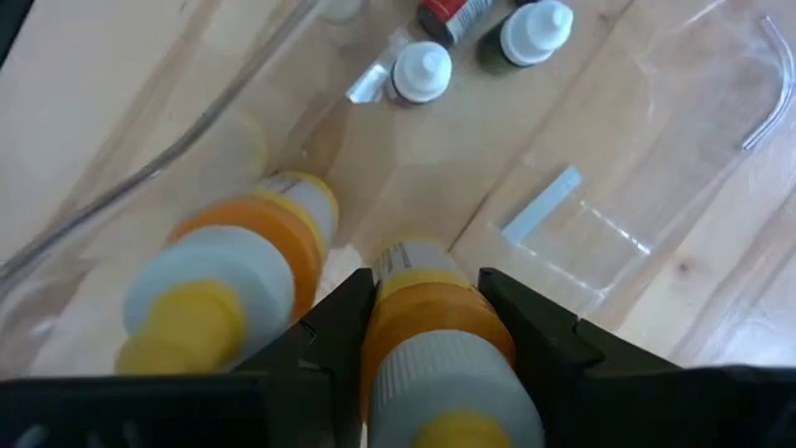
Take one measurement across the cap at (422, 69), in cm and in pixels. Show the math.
Physical size ≈ 1.8 cm
Opposite edges: (422, 41), (422, 102)
Apparent size = 102 − 41 = 61 px
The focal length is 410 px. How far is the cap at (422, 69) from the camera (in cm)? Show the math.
Distance = focal length × physical size ÷ apparent size = 410 × 1.8 ÷ 61 = 12.1 cm
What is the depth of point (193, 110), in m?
0.155
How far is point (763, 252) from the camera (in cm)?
19.4
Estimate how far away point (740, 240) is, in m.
0.192
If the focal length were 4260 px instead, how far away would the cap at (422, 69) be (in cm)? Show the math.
Distance = focal length × physical size ÷ apparent size = 4260 × 1.8 ÷ 61 = 125.7 cm
